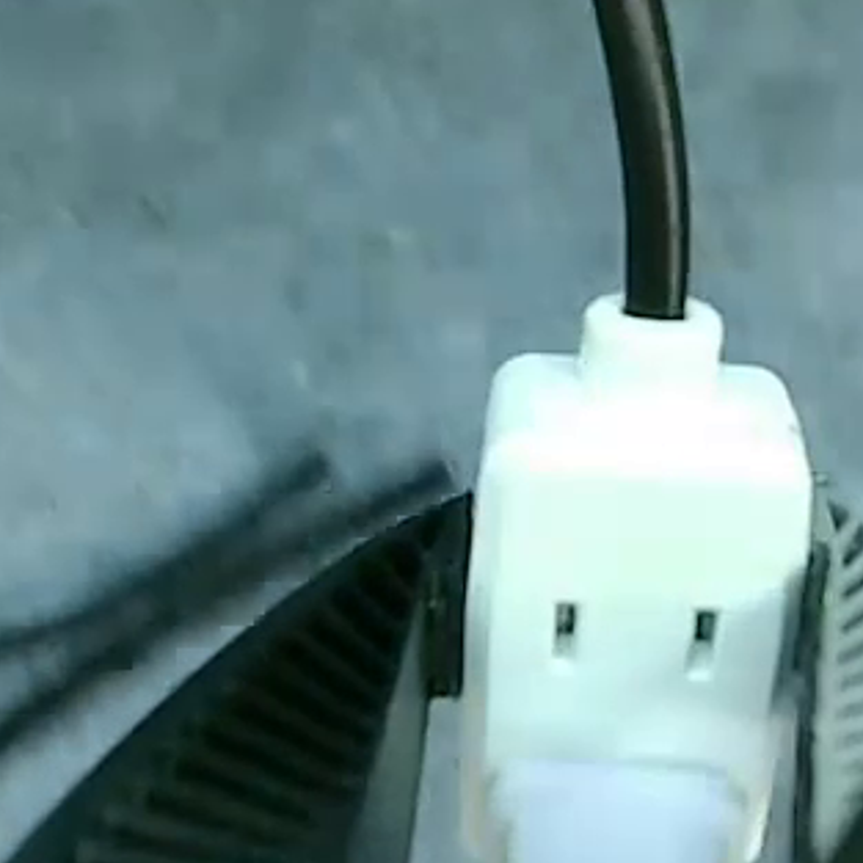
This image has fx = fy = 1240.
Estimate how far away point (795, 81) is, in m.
0.16
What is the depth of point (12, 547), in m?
0.17
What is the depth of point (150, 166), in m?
0.16
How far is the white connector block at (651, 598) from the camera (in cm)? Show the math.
Physical span ≈ 3.0 cm
Edges: (468, 590), (796, 606)
Span in the image = √((796 − 468)² + (606 − 590)²) = 328 px
Depth = focal length × physical span / span in the image = 1240 × 3.0 / 328 = 11.3 cm
